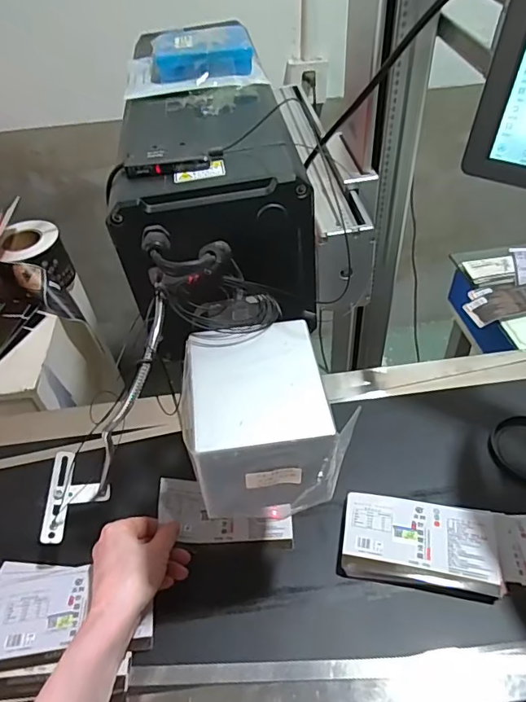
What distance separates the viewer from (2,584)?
51.3 cm

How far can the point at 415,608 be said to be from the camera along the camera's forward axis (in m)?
0.49

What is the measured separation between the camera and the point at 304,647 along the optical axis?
19.13 inches

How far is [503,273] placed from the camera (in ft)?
2.99

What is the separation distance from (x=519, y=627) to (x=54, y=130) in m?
1.23

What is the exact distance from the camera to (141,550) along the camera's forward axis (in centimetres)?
46.0

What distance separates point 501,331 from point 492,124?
491 millimetres

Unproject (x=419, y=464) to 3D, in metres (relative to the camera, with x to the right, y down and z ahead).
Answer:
(0.184, 0.134, 0.572)

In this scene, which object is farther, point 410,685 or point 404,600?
point 404,600

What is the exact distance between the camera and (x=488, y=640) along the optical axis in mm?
460

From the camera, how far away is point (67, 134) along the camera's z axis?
3.680 ft

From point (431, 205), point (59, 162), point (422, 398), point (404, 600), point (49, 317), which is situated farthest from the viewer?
point (431, 205)

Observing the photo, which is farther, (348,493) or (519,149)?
(348,493)

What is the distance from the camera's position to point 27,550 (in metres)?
0.54

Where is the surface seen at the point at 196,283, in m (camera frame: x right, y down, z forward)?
(-0.059, -0.059, 0.430)

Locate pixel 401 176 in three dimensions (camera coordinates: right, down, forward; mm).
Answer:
(190, -239, 665)

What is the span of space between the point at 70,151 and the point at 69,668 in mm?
1092

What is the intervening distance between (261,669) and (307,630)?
5.9 cm

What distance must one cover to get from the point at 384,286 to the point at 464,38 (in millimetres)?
352

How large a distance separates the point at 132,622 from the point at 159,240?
0.33m

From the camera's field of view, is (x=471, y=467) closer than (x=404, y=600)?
No

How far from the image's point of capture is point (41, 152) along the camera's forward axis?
111.0cm

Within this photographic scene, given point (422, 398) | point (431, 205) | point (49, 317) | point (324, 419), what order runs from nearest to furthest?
point (324, 419)
point (422, 398)
point (49, 317)
point (431, 205)
